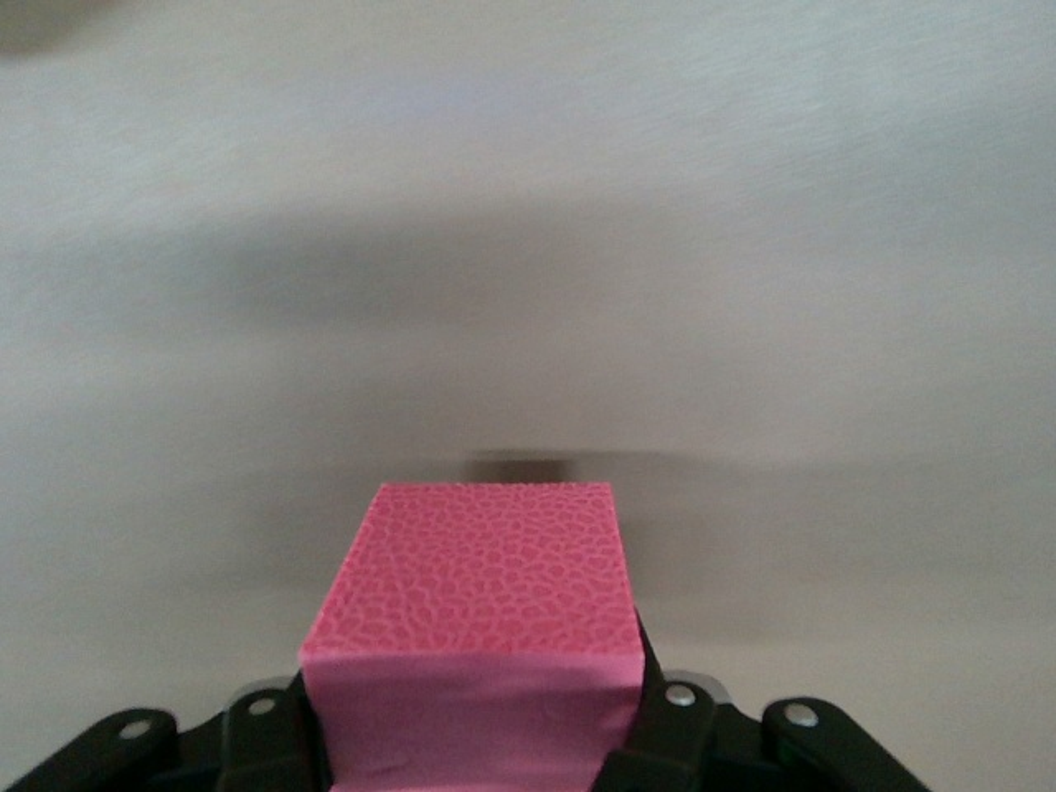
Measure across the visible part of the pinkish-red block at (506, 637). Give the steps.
Actual size ≈ 5.8 cm
Endpoints: (307, 637), (639, 637)
Apparent size = 639 - 307 = 332 px
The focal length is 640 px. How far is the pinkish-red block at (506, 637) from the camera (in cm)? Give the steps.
Distance from the camera = focal length × actual size / apparent size = 640 × 5.8 / 332 = 11.2 cm
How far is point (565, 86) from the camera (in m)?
0.149
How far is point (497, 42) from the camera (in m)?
0.147
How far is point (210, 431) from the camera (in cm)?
19.1
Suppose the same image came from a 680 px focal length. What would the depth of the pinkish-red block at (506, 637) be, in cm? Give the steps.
Distance from the camera = focal length × actual size / apparent size = 680 × 5.8 / 332 = 11.9 cm
